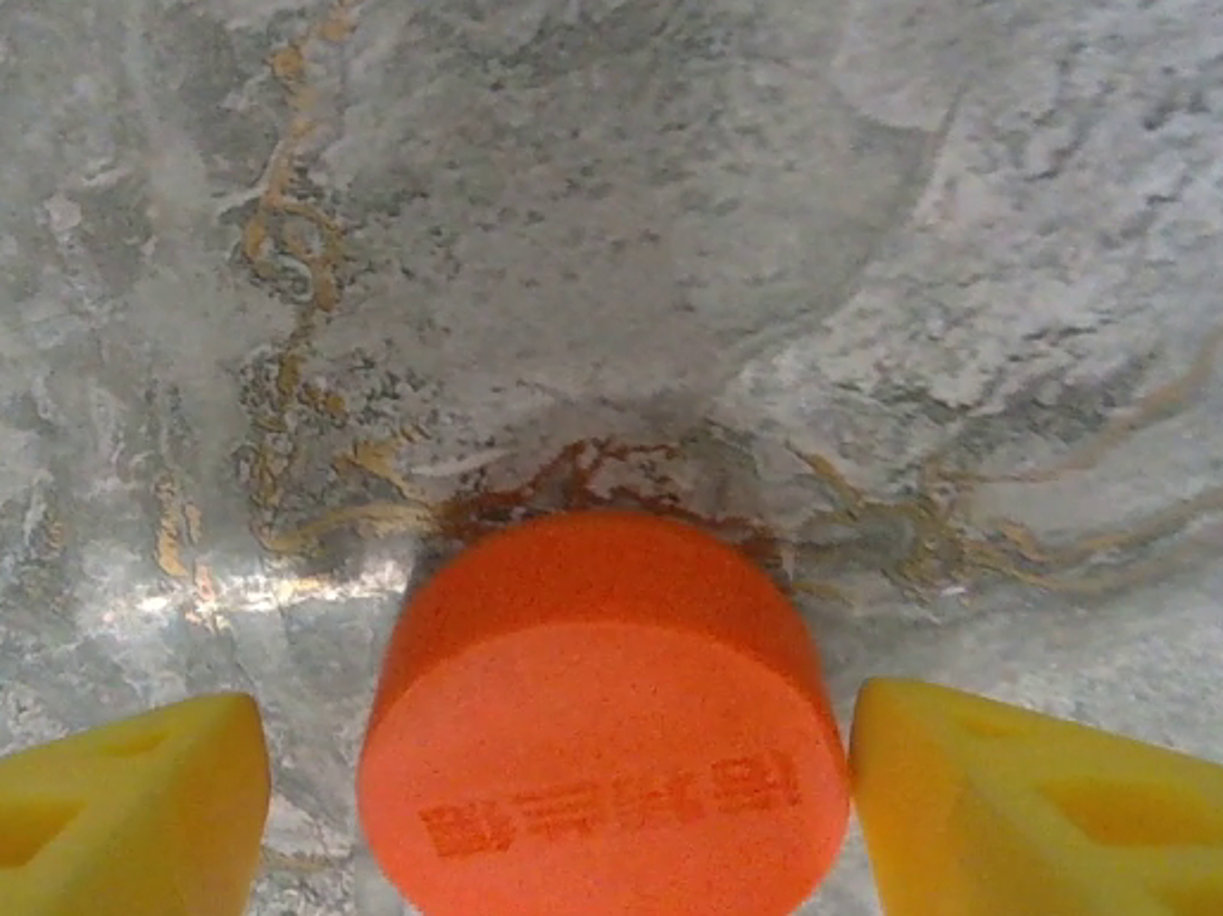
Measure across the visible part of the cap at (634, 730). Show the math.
True size ≈ 4.5 cm
Edges: (367, 730), (836, 730)
Apparent size = 836 - 367 = 469 px
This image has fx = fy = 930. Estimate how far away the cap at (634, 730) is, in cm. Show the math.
Distance = focal length · true size / apparent size = 930 · 4.5 / 469 = 8.9 cm
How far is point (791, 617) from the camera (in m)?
0.10
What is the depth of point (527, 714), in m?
0.09
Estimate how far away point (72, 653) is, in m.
0.11
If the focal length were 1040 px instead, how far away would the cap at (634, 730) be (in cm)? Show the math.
Distance = focal length · true size / apparent size = 1040 · 4.5 / 469 = 10.0 cm
